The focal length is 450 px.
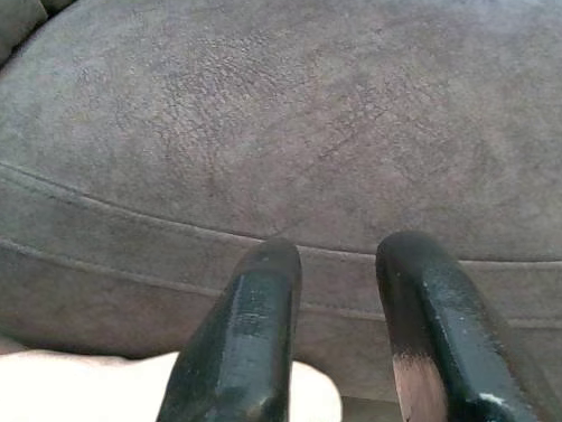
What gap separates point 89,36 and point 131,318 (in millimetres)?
174

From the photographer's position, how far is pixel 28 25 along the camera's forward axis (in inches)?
11.30

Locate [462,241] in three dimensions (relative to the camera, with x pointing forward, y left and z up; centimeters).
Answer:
(22.3, -9.2, -1.5)

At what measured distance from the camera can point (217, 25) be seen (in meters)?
0.28

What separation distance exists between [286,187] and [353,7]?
0.436 feet

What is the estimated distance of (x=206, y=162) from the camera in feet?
0.77

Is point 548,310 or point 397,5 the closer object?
point 548,310

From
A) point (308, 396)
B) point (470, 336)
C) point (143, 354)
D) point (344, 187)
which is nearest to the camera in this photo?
point (470, 336)

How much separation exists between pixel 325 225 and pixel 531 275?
0.11 meters

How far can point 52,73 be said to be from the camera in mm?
264

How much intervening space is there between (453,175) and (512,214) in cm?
3.5

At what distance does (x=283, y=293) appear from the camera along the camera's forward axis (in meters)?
0.07

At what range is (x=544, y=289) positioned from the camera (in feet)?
0.74

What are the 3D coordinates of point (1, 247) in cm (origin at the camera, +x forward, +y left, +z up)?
(25.8, 15.5, -2.0)

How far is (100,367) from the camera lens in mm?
279

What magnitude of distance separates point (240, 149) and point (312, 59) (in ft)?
0.23

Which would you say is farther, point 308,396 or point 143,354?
point 143,354

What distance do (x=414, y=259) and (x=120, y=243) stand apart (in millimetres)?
201

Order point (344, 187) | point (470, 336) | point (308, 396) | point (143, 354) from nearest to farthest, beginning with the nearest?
1. point (470, 336)
2. point (344, 187)
3. point (308, 396)
4. point (143, 354)

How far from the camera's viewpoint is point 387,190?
0.22 m

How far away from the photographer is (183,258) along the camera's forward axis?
0.24 m

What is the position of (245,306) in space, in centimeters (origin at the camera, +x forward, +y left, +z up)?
(6.7, 0.5, -1.4)
